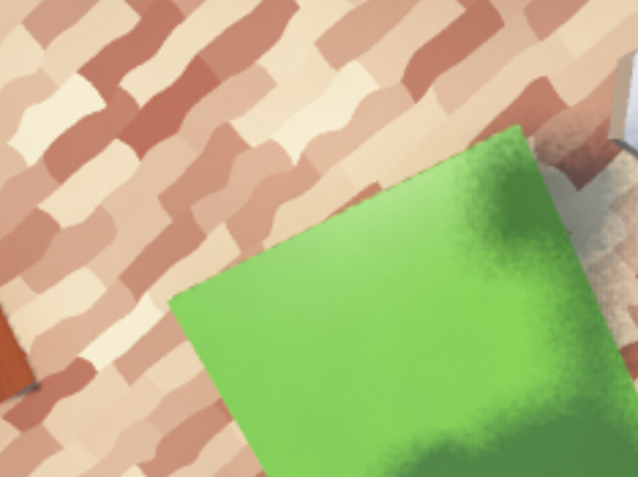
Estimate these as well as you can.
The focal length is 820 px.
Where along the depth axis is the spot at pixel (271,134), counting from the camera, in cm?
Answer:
Looking through the camera, the spot at pixel (271,134) is about 21.2 cm away.
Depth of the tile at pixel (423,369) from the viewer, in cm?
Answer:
From the viewpoint of this photo, the tile at pixel (423,369) is 20.6 cm away.
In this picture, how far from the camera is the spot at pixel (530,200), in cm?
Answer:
In camera coordinates, the spot at pixel (530,200) has a depth of 19.6 cm.
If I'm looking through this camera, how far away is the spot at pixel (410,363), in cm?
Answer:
In this image, the depth of the spot at pixel (410,363) is roughly 20.6 cm.
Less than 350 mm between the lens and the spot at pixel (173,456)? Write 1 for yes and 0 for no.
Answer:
1
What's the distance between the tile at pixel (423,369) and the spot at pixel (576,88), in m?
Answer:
distance from the tile at pixel (423,369) to the spot at pixel (576,88) is roughly 0.079 m
